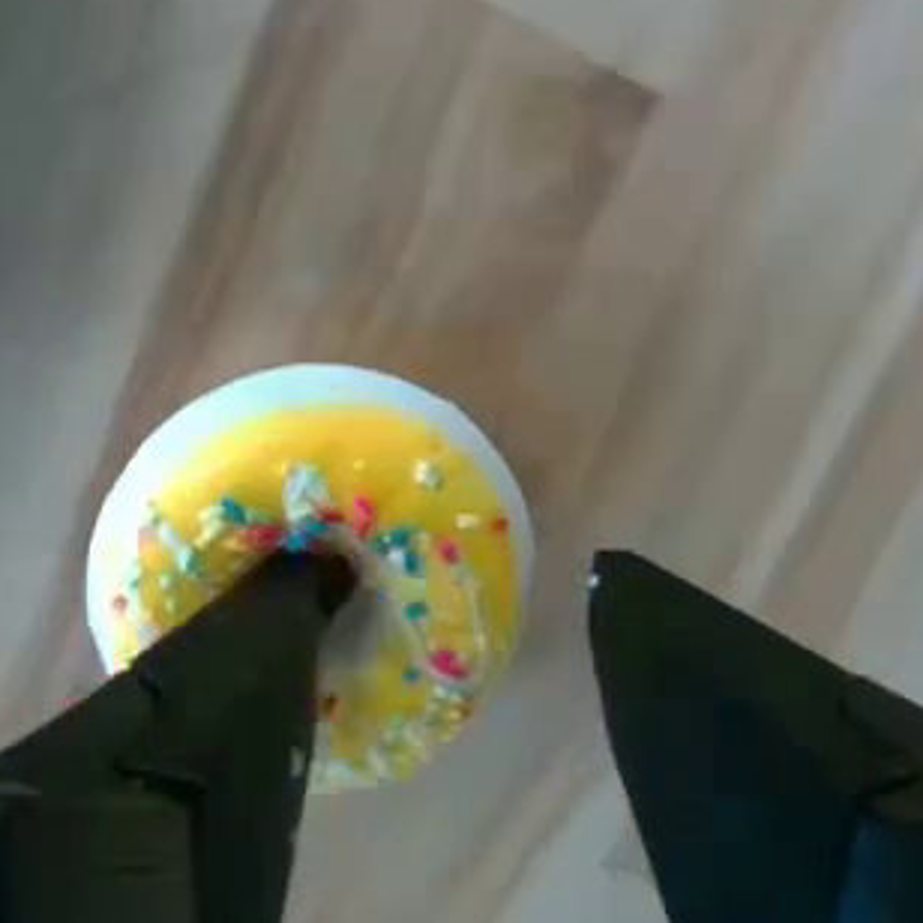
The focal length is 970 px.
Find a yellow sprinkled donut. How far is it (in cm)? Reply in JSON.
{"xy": [313, 457], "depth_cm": 9.7}
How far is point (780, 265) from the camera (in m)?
0.121
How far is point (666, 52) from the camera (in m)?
0.111
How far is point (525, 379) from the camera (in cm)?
12.0
